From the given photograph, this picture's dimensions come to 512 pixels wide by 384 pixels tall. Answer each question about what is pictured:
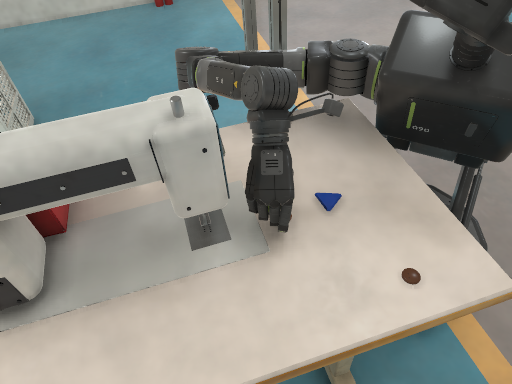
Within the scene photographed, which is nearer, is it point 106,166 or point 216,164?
point 106,166

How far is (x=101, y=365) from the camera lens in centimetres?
52.0

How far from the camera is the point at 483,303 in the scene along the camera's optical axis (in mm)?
558

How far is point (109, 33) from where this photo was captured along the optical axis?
121.56 inches

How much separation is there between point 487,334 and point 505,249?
1.282 feet

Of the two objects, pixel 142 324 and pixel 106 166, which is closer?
pixel 106 166

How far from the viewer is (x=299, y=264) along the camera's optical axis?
2.006 ft

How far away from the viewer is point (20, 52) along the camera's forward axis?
9.654 ft

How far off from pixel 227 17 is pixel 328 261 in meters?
3.023

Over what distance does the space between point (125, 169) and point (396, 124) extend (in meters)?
0.618

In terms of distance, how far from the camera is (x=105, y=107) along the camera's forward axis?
234.0 centimetres

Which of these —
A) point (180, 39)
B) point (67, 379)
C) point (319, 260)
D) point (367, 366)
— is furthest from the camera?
point (180, 39)

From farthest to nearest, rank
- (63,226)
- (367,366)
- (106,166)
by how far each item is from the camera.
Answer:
(367,366), (63,226), (106,166)

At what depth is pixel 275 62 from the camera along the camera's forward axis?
0.798 meters

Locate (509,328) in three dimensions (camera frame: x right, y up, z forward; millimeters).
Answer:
(852, -459, 1272)

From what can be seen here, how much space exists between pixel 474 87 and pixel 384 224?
28.5 cm

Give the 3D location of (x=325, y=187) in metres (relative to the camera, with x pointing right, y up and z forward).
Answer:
(0.133, 0.009, 0.725)

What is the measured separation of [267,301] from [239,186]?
24.7 cm

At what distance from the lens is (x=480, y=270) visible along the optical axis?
585mm

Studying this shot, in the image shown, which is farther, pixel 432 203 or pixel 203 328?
pixel 432 203

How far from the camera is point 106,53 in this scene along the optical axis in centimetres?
284.4

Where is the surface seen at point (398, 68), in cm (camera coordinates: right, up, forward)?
(26.6, 23.0, 70.6)

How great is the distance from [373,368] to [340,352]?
817 mm
